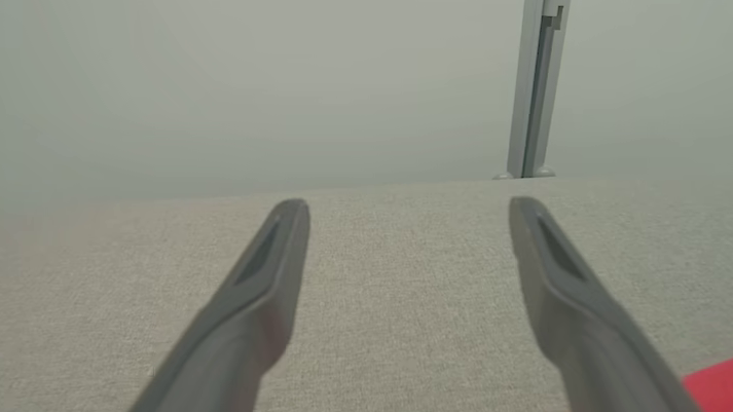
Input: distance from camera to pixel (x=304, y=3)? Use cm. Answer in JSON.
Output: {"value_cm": 63}
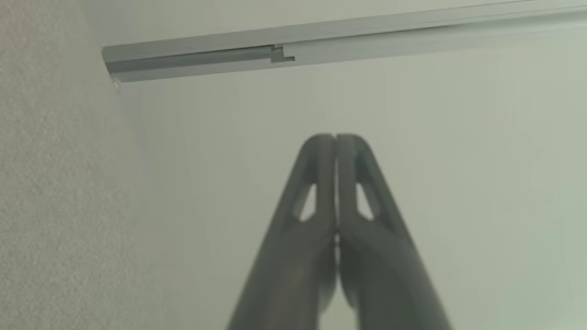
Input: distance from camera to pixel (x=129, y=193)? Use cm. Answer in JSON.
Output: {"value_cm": 45}
